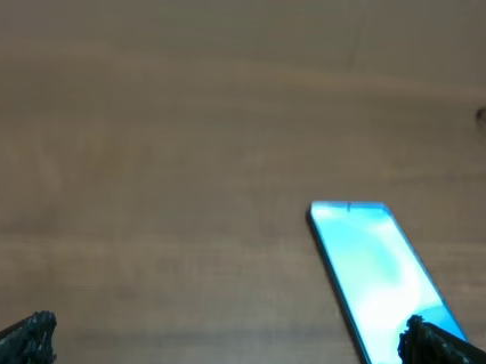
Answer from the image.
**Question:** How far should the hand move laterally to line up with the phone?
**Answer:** right by 108mm

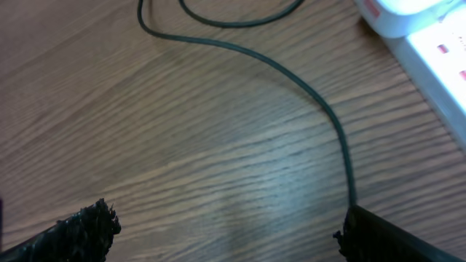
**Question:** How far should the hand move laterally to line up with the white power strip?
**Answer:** right by 135mm

